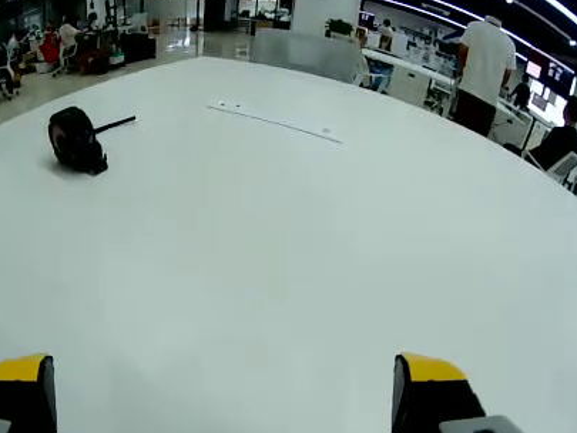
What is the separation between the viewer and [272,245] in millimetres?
311

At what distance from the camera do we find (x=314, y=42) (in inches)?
42.17

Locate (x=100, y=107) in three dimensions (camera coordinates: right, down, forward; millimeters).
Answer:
(-427, -262, 568)

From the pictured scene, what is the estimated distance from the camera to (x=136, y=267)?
25.3 cm

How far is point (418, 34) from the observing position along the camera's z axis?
495.1cm

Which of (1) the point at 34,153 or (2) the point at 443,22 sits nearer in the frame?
(1) the point at 34,153

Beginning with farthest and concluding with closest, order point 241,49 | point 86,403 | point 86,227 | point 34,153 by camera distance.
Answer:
point 241,49 > point 34,153 > point 86,227 > point 86,403

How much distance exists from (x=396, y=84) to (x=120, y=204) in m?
3.038

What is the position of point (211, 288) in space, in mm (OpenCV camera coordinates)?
(-66, 64, 253)

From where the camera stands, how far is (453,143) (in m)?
0.756

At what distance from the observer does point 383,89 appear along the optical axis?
2.793 metres

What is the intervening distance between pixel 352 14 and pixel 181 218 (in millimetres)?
5641

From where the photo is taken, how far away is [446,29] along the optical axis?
4810mm

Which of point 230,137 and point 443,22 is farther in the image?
point 443,22

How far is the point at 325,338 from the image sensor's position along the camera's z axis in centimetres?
23.6

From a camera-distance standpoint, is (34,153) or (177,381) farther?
(34,153)

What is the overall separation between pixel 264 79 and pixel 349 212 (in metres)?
0.710

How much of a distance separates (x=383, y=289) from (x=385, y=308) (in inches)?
0.92

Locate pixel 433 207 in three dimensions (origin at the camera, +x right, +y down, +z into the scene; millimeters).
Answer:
(233, -14, 440)

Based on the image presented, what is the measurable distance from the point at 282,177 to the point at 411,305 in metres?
0.243

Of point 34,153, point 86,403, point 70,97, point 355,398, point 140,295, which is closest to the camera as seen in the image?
point 86,403

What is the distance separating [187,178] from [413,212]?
0.323 metres

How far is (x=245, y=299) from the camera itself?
0.826 ft
